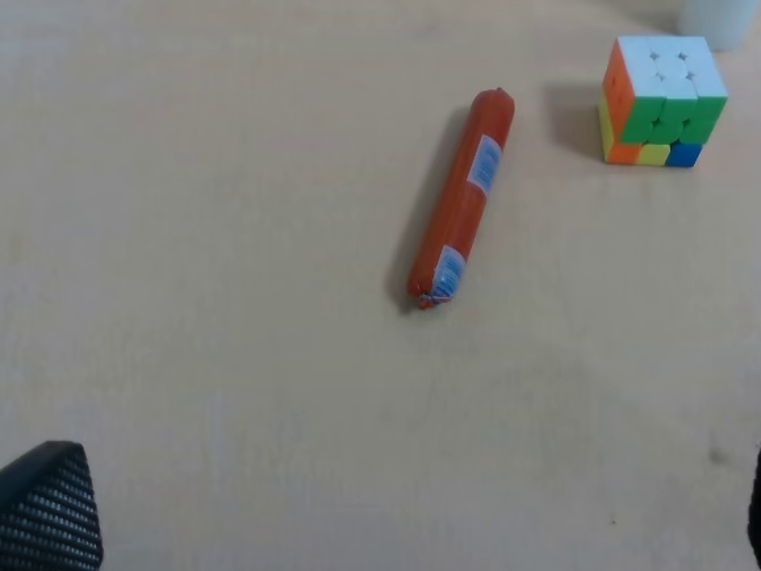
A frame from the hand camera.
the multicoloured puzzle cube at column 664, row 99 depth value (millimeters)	455
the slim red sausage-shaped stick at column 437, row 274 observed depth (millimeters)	417
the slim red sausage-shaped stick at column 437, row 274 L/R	right
